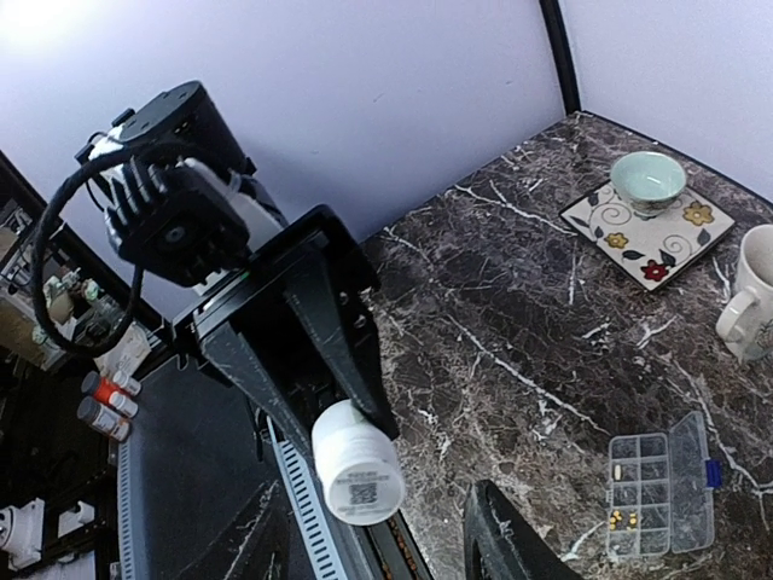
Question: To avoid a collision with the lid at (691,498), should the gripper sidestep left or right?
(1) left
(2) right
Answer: (1) left

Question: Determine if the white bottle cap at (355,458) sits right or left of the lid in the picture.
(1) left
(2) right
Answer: (1) left

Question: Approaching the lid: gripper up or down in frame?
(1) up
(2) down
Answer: (2) down

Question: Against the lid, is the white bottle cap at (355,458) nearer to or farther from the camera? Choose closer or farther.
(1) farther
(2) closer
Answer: (2) closer

